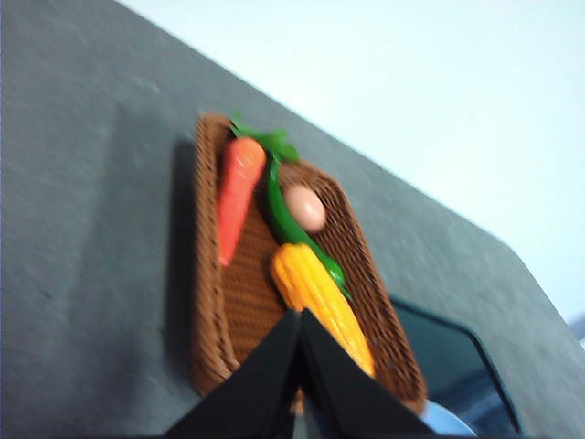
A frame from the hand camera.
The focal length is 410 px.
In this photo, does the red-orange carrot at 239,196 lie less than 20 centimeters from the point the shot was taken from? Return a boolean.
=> false
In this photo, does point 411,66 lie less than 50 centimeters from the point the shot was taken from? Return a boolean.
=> false
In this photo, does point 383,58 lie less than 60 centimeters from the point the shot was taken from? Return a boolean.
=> false
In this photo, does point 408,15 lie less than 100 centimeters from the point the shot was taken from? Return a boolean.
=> true
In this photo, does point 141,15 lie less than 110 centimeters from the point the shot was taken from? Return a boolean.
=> true
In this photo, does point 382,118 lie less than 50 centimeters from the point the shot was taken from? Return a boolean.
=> false
